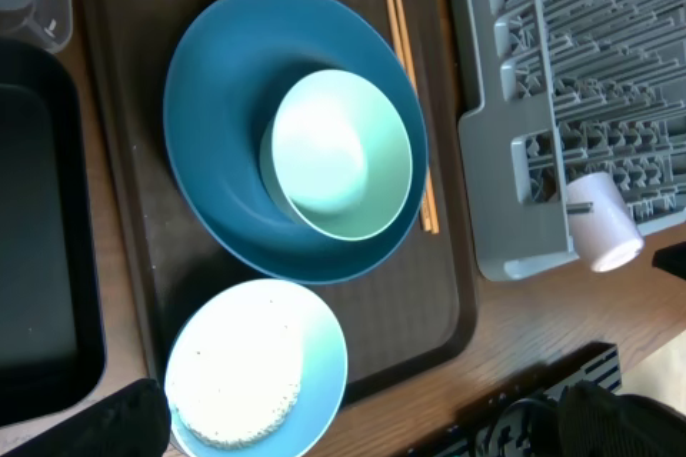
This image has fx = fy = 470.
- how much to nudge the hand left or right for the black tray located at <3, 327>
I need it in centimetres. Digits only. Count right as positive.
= -19.3
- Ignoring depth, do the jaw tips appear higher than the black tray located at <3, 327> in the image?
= no
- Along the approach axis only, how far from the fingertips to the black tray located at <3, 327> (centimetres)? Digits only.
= 12.9
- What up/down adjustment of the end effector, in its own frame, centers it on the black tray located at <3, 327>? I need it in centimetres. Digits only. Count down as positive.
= 7.7
